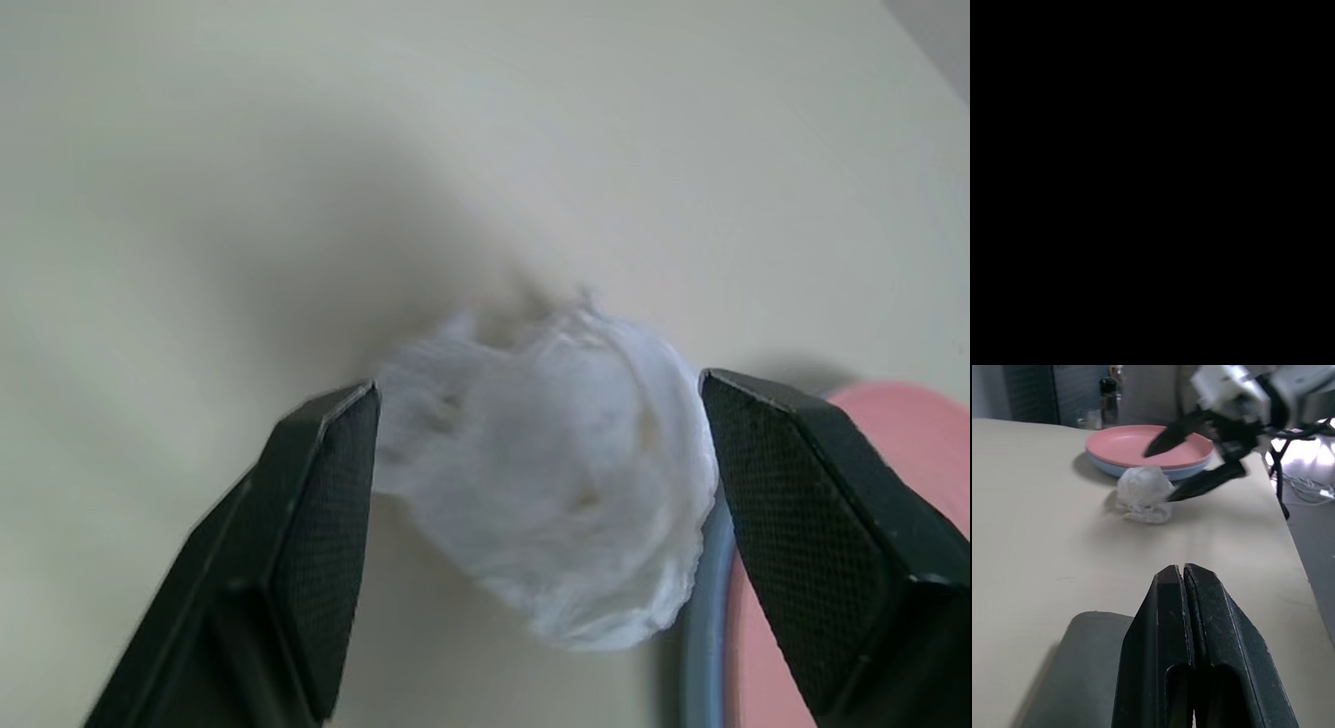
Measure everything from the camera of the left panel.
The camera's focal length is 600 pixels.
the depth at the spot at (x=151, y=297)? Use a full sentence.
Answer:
The distance between the lens and the spot at (x=151, y=297) is 4.8 in.
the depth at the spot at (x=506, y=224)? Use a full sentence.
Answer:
The distance between the lens and the spot at (x=506, y=224) is 6.9 in.
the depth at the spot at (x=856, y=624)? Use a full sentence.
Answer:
The distance between the lens and the spot at (x=856, y=624) is 2.4 in.
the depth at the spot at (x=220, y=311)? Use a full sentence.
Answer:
The distance between the lens and the spot at (x=220, y=311) is 5.0 in.
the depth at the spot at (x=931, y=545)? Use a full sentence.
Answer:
The distance between the lens and the spot at (x=931, y=545) is 2.3 in.
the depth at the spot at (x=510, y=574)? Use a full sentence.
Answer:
The distance between the lens and the spot at (x=510, y=574) is 4.6 in.
